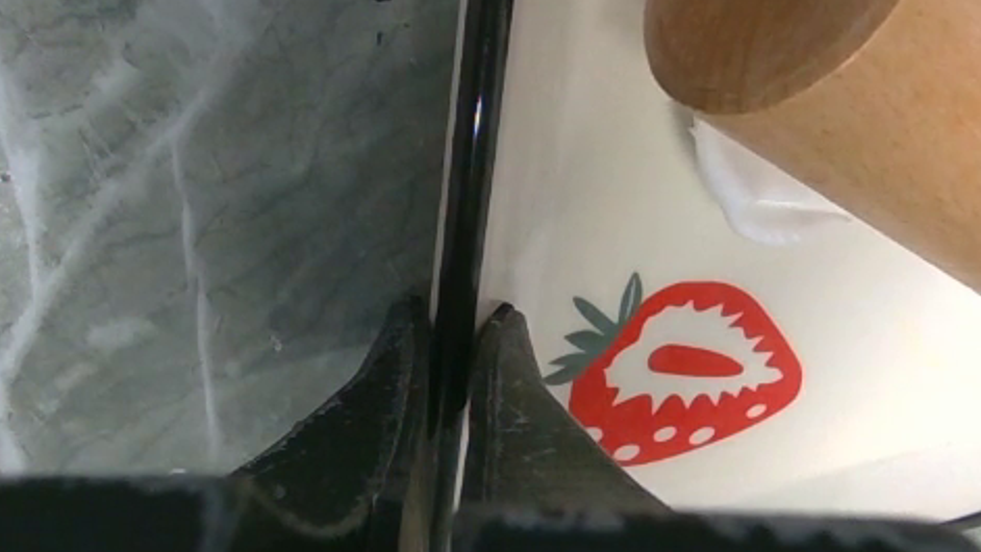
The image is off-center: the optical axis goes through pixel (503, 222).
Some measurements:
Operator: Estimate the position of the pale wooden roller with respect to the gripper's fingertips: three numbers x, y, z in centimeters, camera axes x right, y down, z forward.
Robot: (4.7, -3.4, -5.4)
